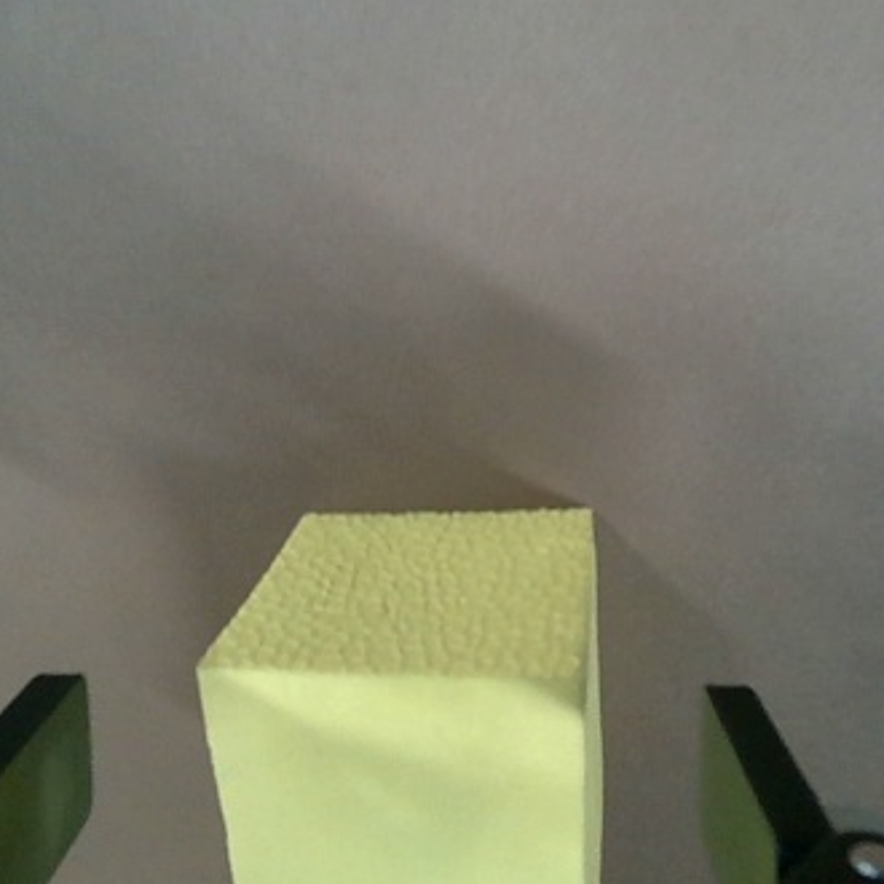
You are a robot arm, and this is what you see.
> fingertips—the small matte yellow cube seen at (403, 703) distance? [centimeters] Format: JSON
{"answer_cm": 1.1}
